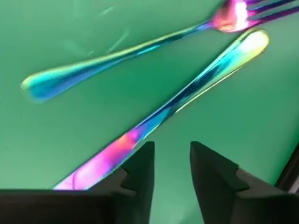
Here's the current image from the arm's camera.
Along its own axes, the gripper should go toward the fork near [121, 56] by 33 mm to the left and 44 mm up.
For the tool tip to get to the knife near [165, 109], move it 1 mm to the left, 4 mm up and 53 mm forward.
The fork near [121, 56] lies ahead of the gripper tips, along the gripper axis, by 48 mm.
